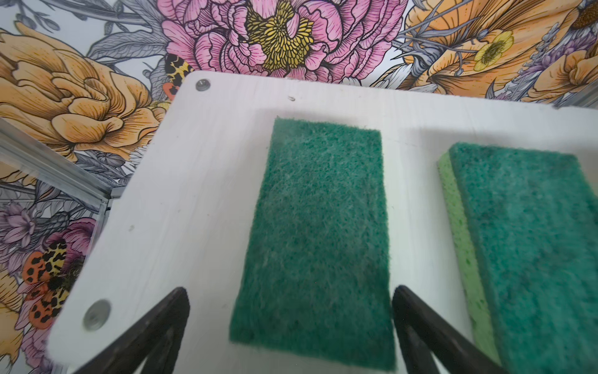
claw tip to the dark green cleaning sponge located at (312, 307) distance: 0.4 inches
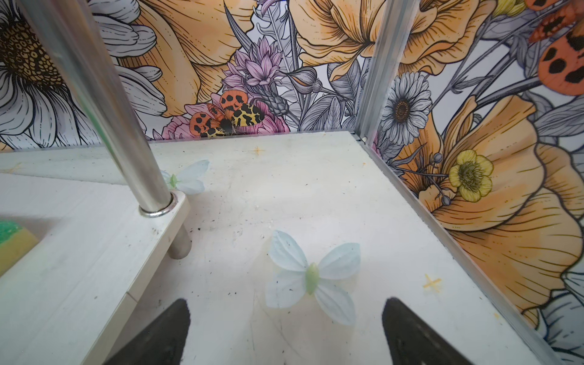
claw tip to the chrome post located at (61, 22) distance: 6.4 inches
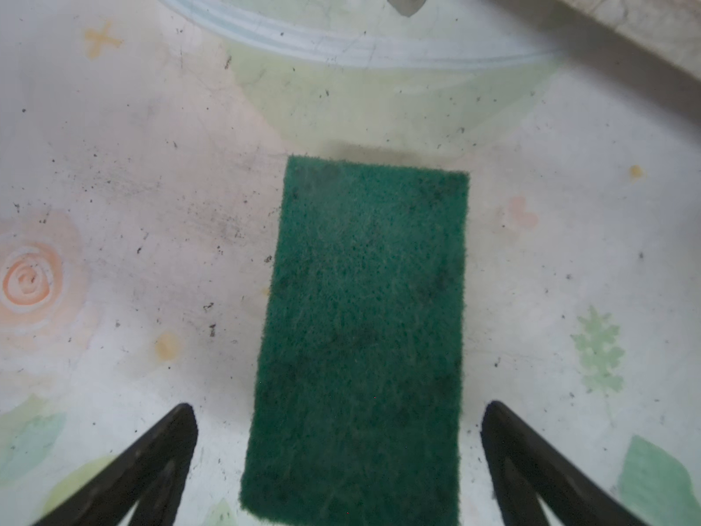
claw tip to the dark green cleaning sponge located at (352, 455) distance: 0.4 inches
